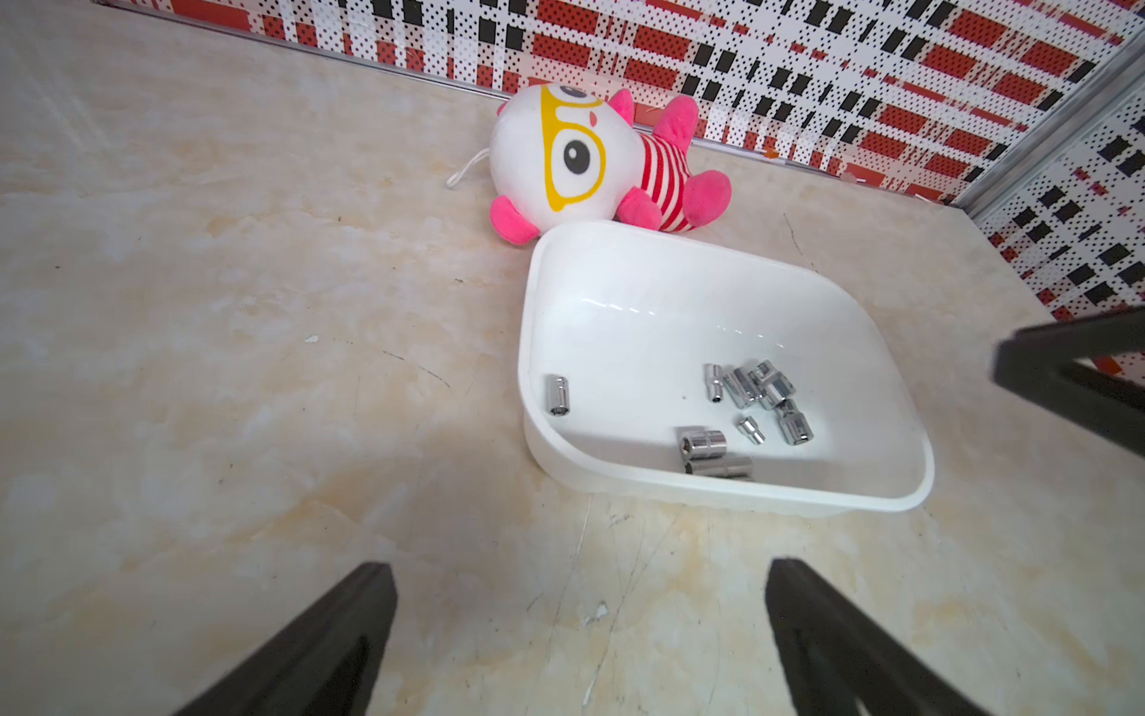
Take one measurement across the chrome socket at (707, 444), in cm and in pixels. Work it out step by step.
True size ≈ 3.3 cm
Opposite edges: (680, 448), (726, 442)
Size in pixels = √((726 - 680)² + (448 - 442)²) = 46 px
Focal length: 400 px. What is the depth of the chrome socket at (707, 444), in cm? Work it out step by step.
Depth = focal length · true size / size in pixels = 400 · 3.3 / 46 = 28.7 cm
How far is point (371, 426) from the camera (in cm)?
22.9
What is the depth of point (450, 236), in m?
0.321
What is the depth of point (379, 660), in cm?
9.1
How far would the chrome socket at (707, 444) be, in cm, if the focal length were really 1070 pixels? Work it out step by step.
Depth = focal length · true size / size in pixels = 1070 · 3.3 / 46 = 76.8 cm
